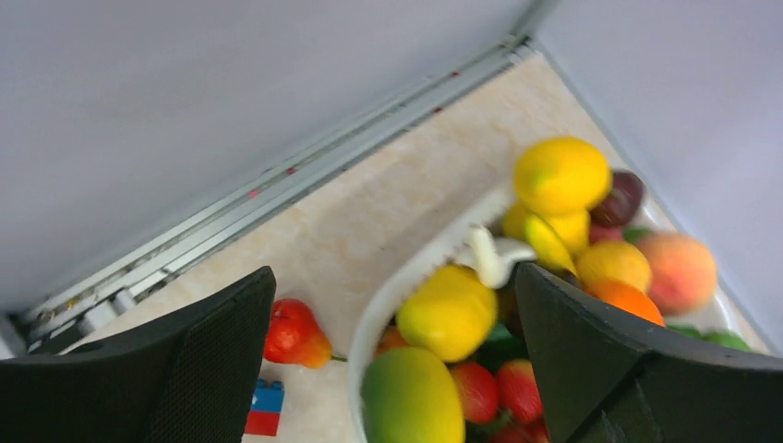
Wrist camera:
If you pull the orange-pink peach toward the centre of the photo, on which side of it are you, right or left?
left
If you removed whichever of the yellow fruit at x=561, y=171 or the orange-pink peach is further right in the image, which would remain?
the yellow fruit
